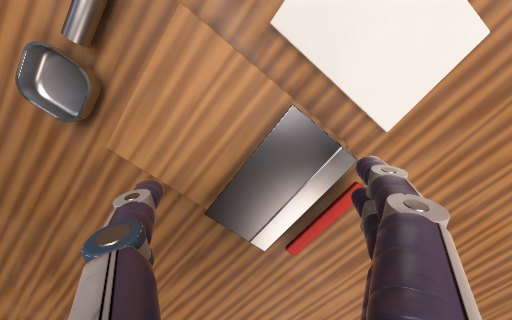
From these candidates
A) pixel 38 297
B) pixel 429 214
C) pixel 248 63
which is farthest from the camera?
pixel 38 297

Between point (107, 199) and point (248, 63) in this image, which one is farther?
point (107, 199)

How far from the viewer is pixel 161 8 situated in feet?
0.458

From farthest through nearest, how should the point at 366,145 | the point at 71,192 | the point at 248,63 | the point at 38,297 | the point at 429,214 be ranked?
the point at 38,297 > the point at 71,192 > the point at 366,145 > the point at 248,63 > the point at 429,214

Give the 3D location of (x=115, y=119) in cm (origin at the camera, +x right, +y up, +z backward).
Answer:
(-13.0, 3.7, -16.8)

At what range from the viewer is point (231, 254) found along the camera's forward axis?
22.3cm

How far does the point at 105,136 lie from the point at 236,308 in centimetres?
27.2

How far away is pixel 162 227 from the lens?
210 millimetres

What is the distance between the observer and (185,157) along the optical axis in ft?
0.564

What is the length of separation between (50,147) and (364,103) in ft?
0.981

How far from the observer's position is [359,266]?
0.747 feet

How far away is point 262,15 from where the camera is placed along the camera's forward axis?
0.140 meters

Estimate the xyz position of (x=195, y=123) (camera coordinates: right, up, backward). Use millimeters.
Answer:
(-54, 32, -161)

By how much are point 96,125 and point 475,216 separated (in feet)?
1.327

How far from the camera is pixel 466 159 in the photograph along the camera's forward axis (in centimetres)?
17.9

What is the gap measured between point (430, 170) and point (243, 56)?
211 millimetres

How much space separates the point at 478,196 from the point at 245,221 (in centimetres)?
24.7

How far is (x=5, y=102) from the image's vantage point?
0.164 m

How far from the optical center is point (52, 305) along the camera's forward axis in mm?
258

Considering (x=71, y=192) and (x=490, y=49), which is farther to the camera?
(x=71, y=192)

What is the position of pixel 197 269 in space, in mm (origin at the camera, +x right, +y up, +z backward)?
(-75, -140, -232)

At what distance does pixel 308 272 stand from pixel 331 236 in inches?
2.42

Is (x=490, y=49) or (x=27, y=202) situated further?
(x=27, y=202)
